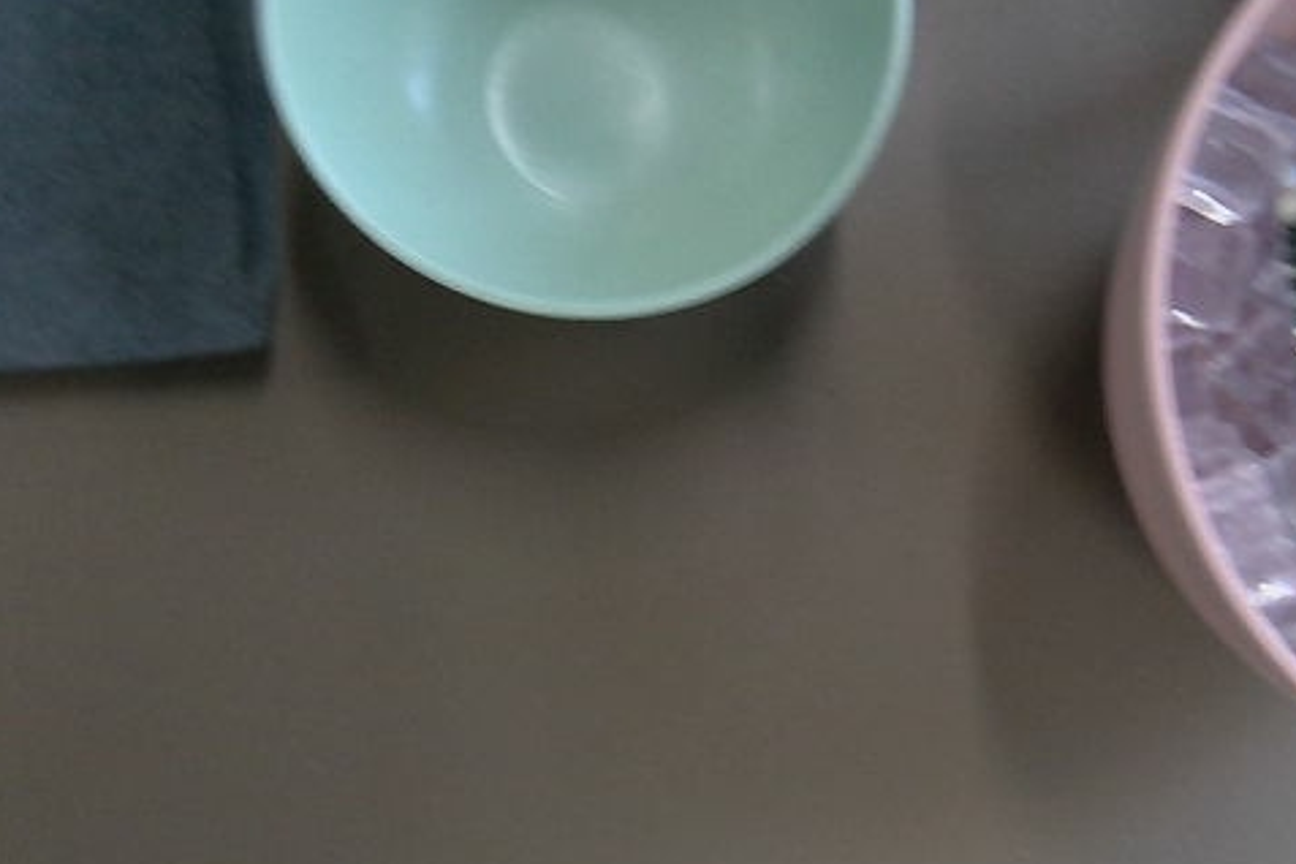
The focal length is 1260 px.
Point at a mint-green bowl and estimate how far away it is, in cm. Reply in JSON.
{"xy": [585, 99], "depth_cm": 30.5}
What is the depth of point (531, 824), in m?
0.308
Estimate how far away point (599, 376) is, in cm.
31.5
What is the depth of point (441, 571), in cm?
30.8
